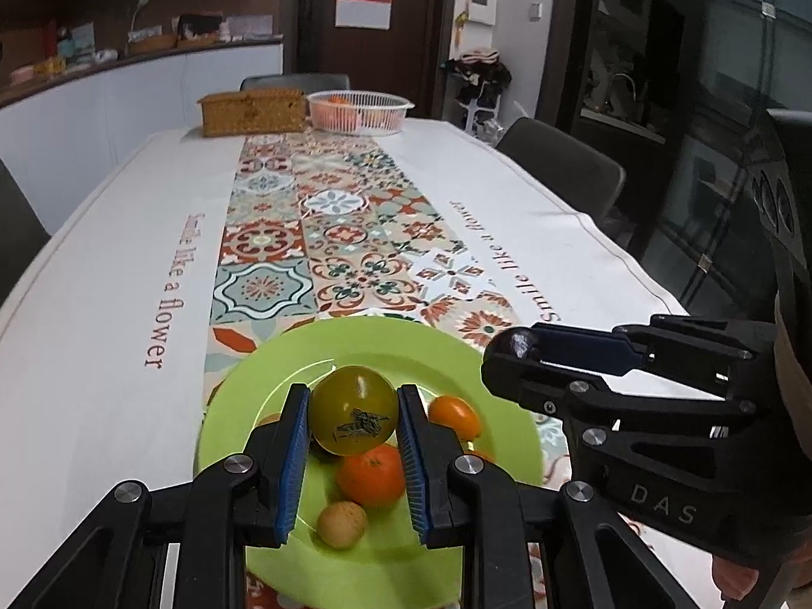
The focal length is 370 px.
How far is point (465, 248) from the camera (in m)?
0.437
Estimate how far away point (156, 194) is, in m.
0.532
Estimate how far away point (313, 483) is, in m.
0.205
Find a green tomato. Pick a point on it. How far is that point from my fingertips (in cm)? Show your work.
Where the fingertips would meet: pixel (352, 397), depth ≈ 13.1 cm
Green tomato: pixel (354, 410), depth ≈ 10.1 cm
Forward = object depth - fingertip depth = 10.1 - 13.1 = -3.0 cm
Right of the fingertips ≈ 0.1 cm
Down from the fingertips ≈ -0.4 cm
Distance = sqrt(forward^2 + right^2 + down^2) = sqrt((-3.0)^2 + 0.1^2 + (-0.4)^2) = 3.0 cm
